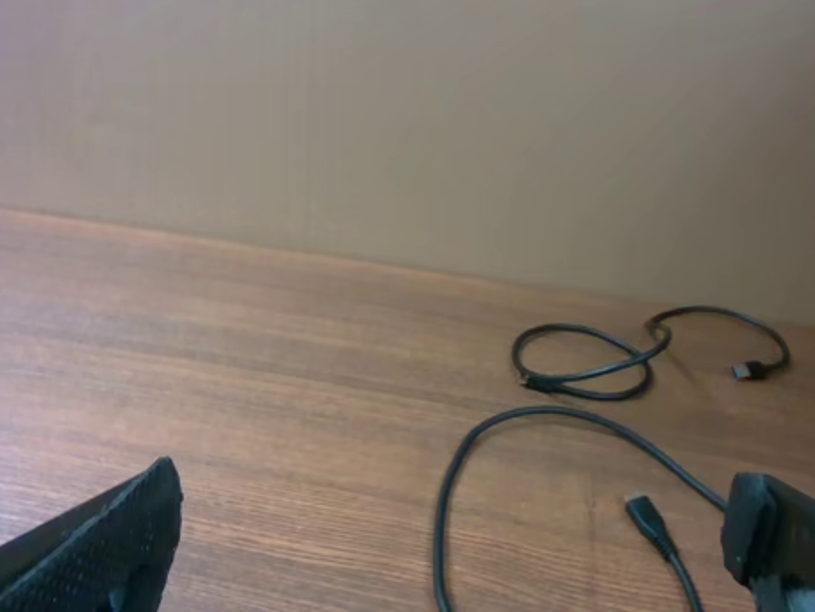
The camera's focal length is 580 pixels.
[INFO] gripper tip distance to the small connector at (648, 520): 11.2 in
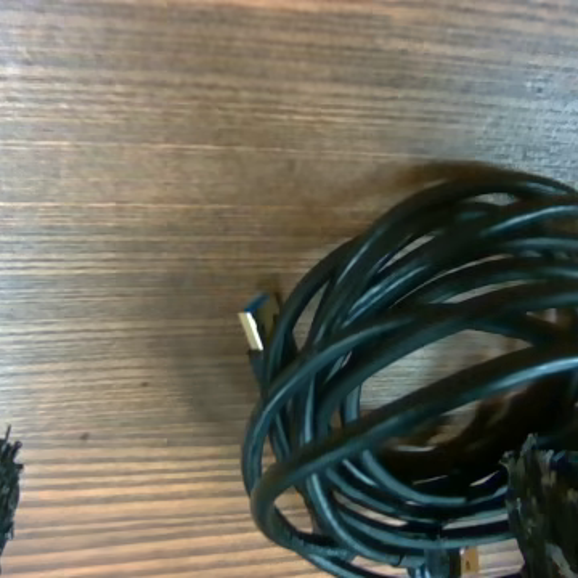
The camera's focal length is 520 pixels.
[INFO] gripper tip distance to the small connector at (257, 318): 2.4 in
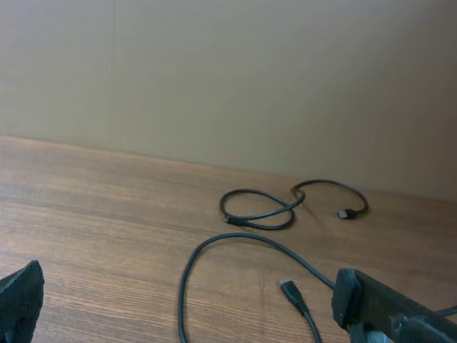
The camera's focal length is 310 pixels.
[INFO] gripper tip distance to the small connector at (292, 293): 11.2 in
